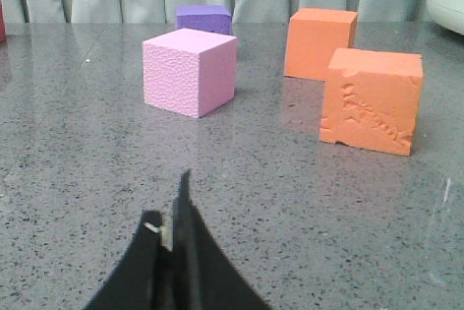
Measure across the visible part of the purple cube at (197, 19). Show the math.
Physical size: about 5.9 cm
Opposite edges: (177, 19), (230, 19)
Size in the image = 230 - 177 = 53 px
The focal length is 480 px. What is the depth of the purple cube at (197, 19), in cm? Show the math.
Depth = focal length * physical size / size in the image = 480 * 5.9 / 53 = 53.4 cm
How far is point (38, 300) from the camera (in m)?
0.227
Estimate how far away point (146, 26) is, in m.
0.739
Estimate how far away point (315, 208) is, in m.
0.292
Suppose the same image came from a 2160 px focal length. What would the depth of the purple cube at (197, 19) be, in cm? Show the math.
Depth = focal length * physical size / size in the image = 2160 * 5.9 / 53 = 240.5 cm
